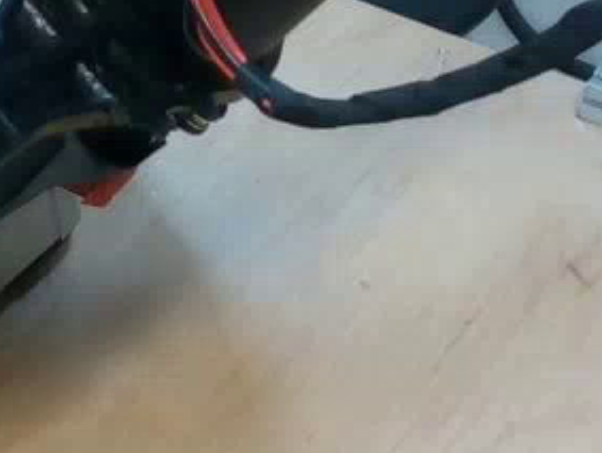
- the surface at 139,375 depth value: 47.2 centimeters.
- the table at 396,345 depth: 50.7 centimeters.
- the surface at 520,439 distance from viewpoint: 48.0 centimeters.
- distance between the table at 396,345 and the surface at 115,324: 11.0 centimeters.
